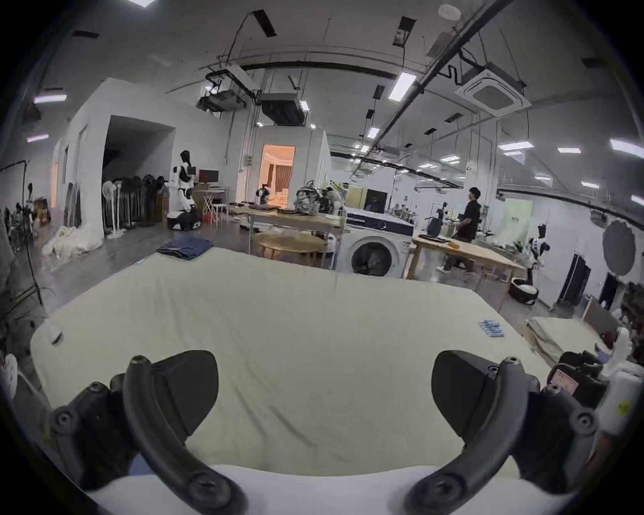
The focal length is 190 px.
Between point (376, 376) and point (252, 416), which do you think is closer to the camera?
point (252, 416)

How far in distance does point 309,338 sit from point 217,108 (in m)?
6.928

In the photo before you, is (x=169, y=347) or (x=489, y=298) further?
(x=489, y=298)

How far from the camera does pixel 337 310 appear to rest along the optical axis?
0.714 metres

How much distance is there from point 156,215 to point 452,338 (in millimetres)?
5431

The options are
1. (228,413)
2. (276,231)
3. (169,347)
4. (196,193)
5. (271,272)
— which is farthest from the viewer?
(196,193)

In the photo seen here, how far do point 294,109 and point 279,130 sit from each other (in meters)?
1.338

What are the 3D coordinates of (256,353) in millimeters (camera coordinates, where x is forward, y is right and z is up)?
(450, -175, -254)

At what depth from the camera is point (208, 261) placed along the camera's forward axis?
88.2 centimetres

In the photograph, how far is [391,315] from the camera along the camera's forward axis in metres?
0.730

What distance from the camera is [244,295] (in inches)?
27.16

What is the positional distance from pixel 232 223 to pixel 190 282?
399.6 centimetres

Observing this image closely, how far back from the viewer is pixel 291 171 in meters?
6.026

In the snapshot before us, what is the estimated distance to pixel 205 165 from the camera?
4.579 m

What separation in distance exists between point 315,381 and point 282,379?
79 mm

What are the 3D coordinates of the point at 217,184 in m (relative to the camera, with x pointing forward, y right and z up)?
(5.097, -3.257, 2.290)

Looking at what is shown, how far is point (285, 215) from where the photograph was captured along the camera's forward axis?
163.1 centimetres

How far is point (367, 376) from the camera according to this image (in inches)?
17.27

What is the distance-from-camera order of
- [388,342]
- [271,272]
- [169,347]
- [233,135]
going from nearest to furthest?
[169,347]
[388,342]
[271,272]
[233,135]

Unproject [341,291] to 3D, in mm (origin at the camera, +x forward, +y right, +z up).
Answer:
(867, 90, -152)

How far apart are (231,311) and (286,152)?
6.665m

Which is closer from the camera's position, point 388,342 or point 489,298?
point 388,342

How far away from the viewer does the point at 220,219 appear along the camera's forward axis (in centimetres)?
417.5
